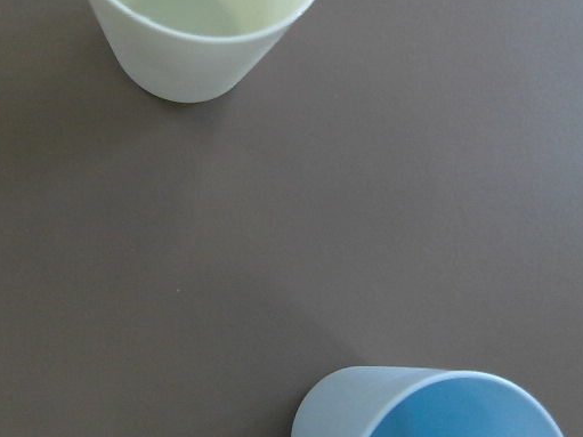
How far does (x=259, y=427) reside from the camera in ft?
0.703

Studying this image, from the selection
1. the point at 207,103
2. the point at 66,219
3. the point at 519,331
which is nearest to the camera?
the point at 66,219

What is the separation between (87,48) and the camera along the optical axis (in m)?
0.216

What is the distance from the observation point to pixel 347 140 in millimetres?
241

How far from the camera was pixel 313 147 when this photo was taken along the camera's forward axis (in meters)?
0.236

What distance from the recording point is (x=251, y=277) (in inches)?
8.72

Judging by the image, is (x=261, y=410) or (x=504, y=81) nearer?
(x=261, y=410)

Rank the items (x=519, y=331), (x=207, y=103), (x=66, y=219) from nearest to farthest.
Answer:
(x=66, y=219)
(x=207, y=103)
(x=519, y=331)

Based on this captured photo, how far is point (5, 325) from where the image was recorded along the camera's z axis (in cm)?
19.6

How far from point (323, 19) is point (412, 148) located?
2.88 inches

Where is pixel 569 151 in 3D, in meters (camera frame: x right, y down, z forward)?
(0.146, -0.035, 0.274)

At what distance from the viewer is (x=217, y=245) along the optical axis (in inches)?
8.64

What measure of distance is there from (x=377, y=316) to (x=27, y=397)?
0.459 feet

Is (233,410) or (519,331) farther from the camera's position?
(519,331)

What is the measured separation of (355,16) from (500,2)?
85mm

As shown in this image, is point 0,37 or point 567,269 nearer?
point 0,37

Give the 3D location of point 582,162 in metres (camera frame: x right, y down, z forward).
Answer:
(0.153, -0.029, 0.275)

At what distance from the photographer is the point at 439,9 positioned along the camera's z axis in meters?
0.264

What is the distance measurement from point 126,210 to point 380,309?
11.6cm

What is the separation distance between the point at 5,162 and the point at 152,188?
5.4 centimetres

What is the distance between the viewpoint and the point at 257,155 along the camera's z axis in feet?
0.751

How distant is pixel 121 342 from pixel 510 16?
24.7cm

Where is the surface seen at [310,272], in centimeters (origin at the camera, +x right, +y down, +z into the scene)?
(0.8, 2.3, 22.8)
